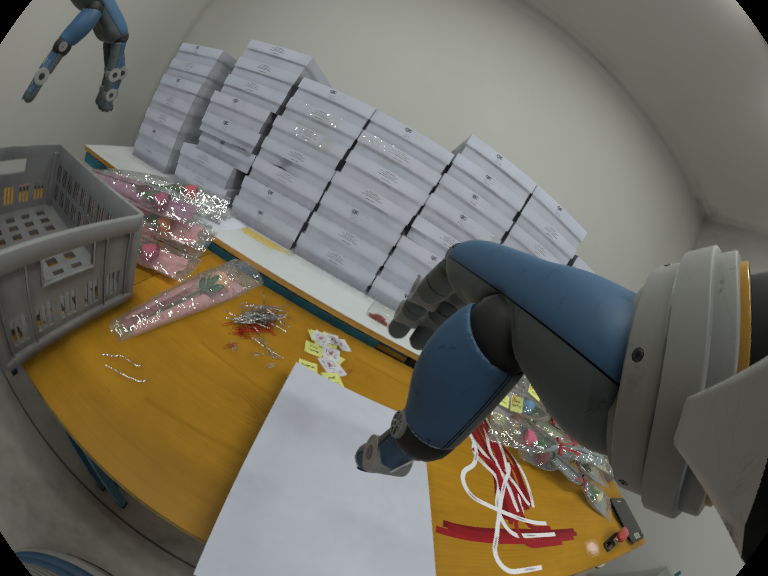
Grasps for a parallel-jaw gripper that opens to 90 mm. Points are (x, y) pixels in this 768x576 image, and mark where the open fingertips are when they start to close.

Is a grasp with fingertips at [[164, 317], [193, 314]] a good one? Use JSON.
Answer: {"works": false, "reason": "too_narrow"}

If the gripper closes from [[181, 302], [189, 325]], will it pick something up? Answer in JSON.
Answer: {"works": true}

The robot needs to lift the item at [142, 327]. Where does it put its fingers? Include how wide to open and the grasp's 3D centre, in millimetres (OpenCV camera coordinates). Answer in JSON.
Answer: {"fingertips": [[155, 311], [178, 331]], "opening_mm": 65, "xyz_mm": [-383, 58, 374]}

